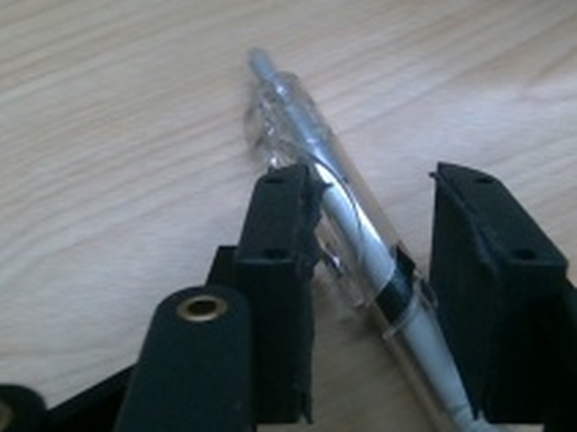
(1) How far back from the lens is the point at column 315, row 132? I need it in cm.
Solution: Approx. 10.6 cm.
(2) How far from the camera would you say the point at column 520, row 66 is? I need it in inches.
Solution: Approx. 5.2 in.
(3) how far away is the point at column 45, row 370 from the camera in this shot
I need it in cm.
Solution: Approx. 11.2 cm.
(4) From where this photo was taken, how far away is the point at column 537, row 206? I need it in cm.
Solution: Approx. 11.8 cm.
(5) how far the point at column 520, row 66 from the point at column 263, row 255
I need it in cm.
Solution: Approx. 9.0 cm.
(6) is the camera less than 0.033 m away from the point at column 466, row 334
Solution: No.
